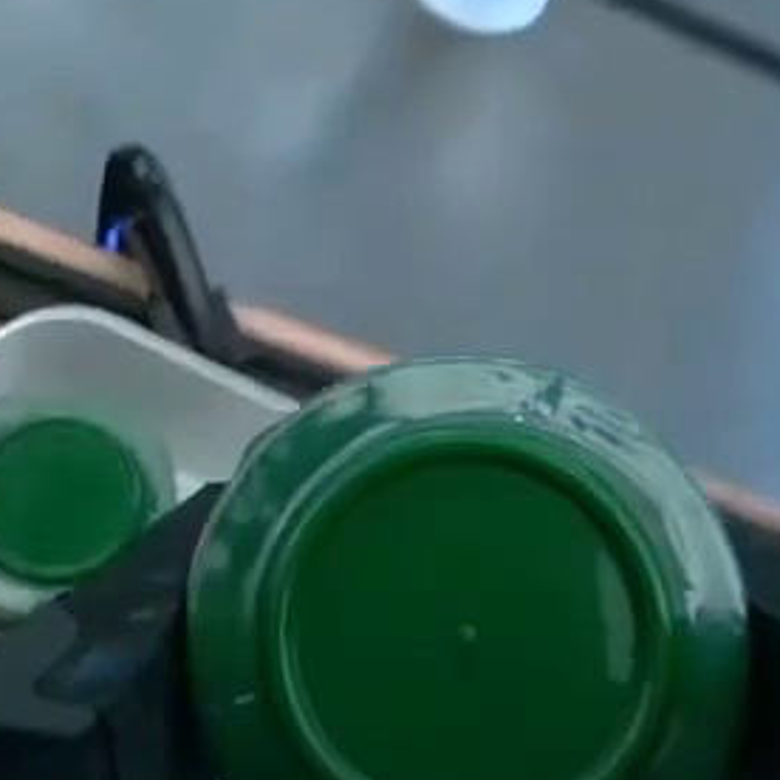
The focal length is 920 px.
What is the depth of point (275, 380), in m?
0.30
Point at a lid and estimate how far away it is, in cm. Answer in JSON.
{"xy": [57, 490], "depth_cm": 17.5}
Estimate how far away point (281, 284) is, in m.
1.27
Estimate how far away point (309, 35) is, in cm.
142.2
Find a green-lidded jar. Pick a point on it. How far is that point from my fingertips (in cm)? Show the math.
Where the fingertips would meet: pixel (430, 527), depth ~ 10.9 cm
Green-lidded jar: pixel (467, 603), depth ~ 7.0 cm
Forward = object depth - fingertip depth = 7.0 - 10.9 = -3.9 cm
Right of the fingertips ~ -0.1 cm
Down from the fingertips ~ -0.1 cm
Straight-line distance = sqrt(forward**2 + right**2 + down**2) = sqrt((-3.9)**2 + (-0.1)**2 + (-0.1)**2) = 3.9 cm
